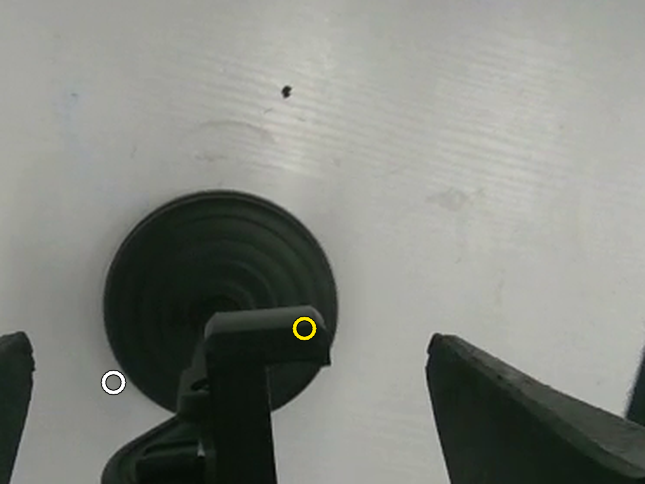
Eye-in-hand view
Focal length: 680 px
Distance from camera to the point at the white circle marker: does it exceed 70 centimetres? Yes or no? No
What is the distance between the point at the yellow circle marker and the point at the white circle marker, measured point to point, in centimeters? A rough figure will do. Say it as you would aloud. Twenty-three centimetres
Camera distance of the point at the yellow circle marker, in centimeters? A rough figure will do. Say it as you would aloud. Thirteen centimetres
